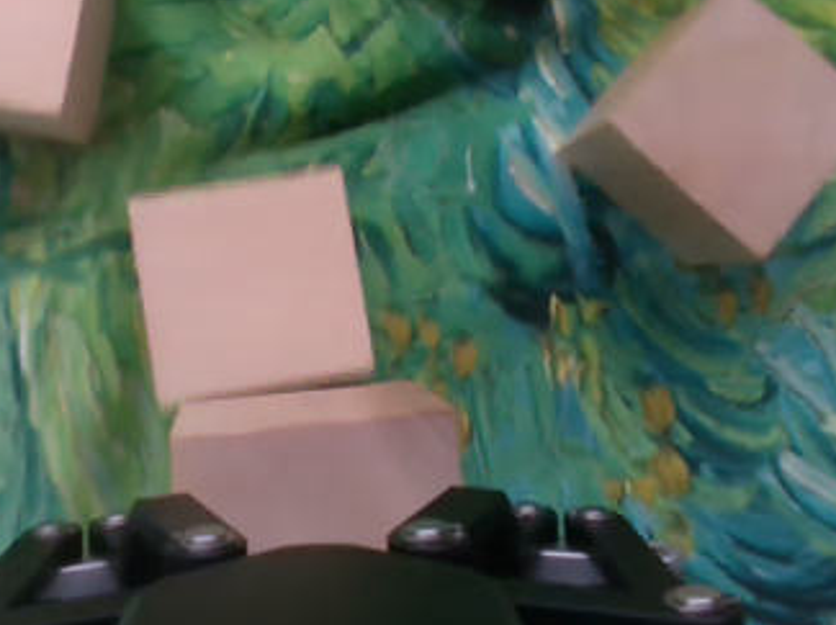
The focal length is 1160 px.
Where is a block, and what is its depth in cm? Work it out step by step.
Position in the image: (721, 132)
Edge pixels: (643, 224), (799, 39)
Span in pixels = √((799 - 643)² + (224 - 39)²) = 242 px
Real span ≈ 7.3 cm
Distance = focal length × real span / span in pixels = 1160 × 7.3 / 242 = 35.0 cm
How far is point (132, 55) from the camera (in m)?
0.378
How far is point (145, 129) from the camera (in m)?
0.374
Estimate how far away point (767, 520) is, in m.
0.381
